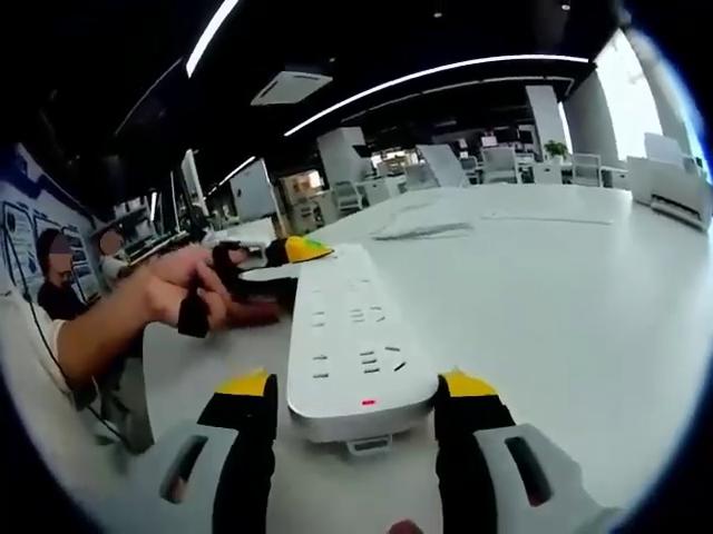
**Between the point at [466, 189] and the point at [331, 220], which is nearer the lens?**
The point at [466, 189]

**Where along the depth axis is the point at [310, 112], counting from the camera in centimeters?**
415.3 cm

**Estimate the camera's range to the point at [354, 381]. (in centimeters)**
9.0 cm

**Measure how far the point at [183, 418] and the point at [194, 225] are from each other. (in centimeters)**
94.6 cm

